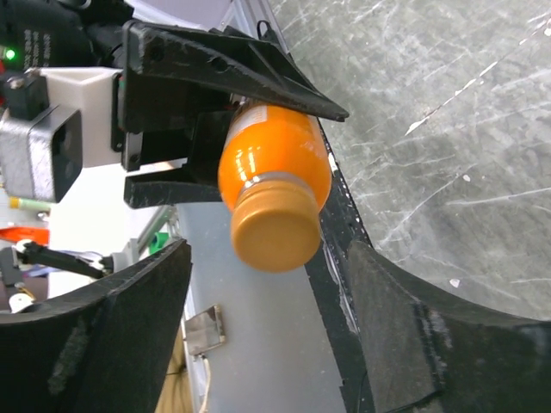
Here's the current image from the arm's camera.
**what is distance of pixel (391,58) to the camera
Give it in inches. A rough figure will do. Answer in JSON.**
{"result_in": 17}

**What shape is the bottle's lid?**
Round, like a short cylinder

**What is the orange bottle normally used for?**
It is normally used to hold and store its contents.

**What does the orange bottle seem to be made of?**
Plastic

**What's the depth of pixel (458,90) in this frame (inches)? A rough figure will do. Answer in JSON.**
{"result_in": 14}

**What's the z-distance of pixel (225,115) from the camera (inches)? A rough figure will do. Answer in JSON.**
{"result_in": 9}

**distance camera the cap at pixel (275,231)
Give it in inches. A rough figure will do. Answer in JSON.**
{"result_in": 6}

